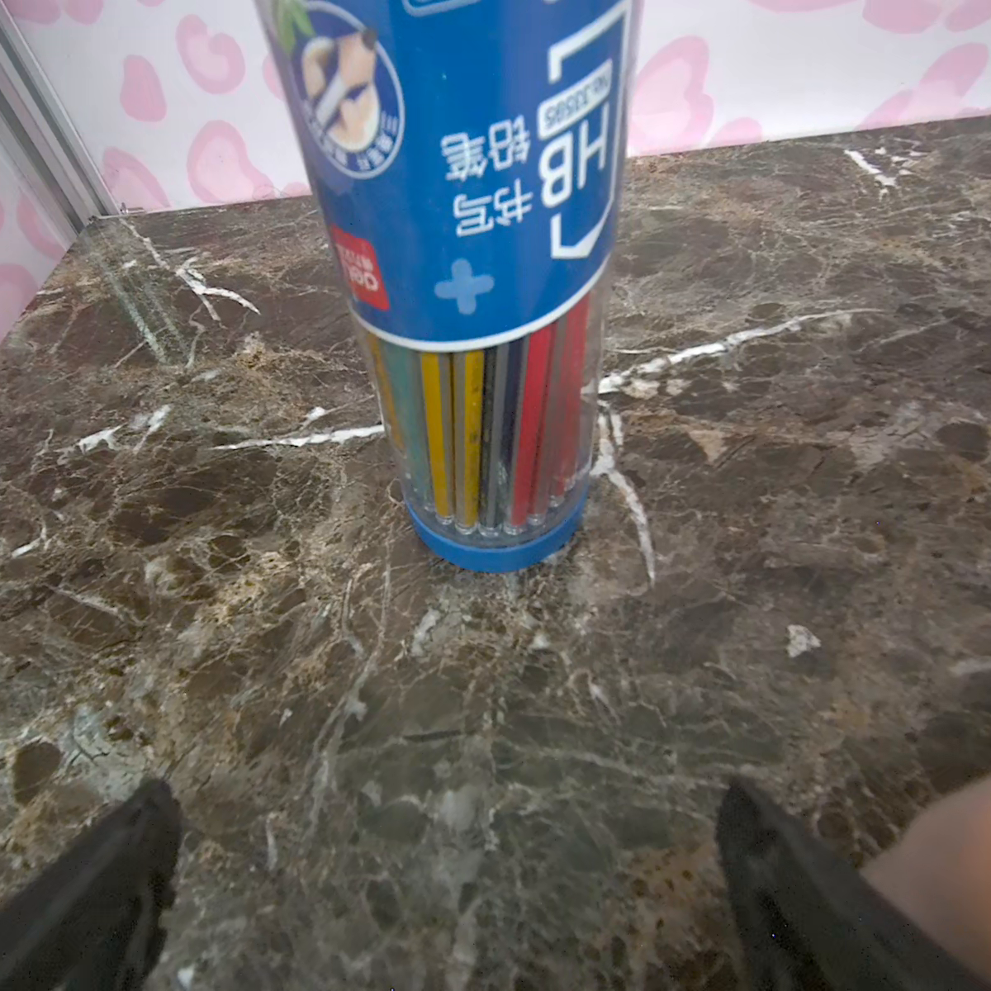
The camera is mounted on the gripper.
Would moving the gripper 8 cm in its pointing direction leave it still before the pencil tub located at [458, 105]? Yes or no?
no
sideways offset the pencil tub located at [458, 105] vs gripper
Answer in a sentence.
The side-to-side move that centers the gripper on the pencil tub located at [458, 105] is 0.2 cm to the right.
How far past the fingertips, in the pointing direction, is the pencil tube located at [437, 362]? Answer in a sentence.
The approach-axis offset between the TCP and the pencil tube located at [437, 362] is 6.1 cm.
